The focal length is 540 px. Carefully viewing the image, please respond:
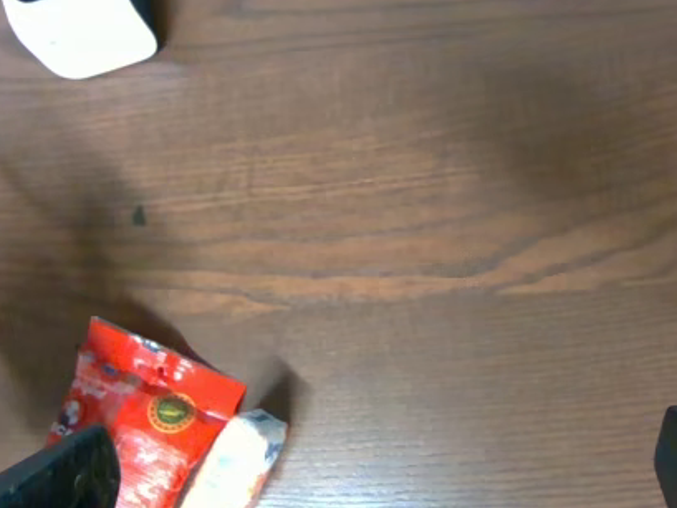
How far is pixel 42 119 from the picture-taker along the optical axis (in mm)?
450

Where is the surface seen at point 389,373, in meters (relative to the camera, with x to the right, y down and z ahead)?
(0.034, 0.077, 0.346)

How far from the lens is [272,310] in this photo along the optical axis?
372 millimetres

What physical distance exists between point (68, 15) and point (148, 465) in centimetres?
31.0

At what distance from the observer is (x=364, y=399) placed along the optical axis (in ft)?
1.134

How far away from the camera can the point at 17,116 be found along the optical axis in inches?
17.97

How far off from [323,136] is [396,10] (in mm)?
111

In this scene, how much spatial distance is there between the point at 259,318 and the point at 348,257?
0.245ft

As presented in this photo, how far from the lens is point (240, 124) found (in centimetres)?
41.0

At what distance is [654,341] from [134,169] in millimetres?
383

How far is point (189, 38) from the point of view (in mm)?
437

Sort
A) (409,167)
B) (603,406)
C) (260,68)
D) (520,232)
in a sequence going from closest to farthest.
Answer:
(603,406) < (520,232) < (409,167) < (260,68)

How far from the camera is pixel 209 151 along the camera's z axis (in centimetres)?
41.1

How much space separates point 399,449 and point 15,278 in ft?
1.033

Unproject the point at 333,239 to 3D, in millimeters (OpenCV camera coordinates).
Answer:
(-3, -10, 374)

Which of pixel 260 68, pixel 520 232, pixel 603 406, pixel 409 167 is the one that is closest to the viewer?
pixel 603 406

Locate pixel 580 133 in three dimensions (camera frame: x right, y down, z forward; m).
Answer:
(0.163, -0.082, 0.353)

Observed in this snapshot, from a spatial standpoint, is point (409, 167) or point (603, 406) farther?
point (409, 167)

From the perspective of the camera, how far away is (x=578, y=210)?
342mm

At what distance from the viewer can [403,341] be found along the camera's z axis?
0.348m

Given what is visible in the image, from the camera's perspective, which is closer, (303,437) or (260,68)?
(303,437)

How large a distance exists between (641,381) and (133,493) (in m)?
0.316

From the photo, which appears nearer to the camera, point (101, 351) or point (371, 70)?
point (101, 351)
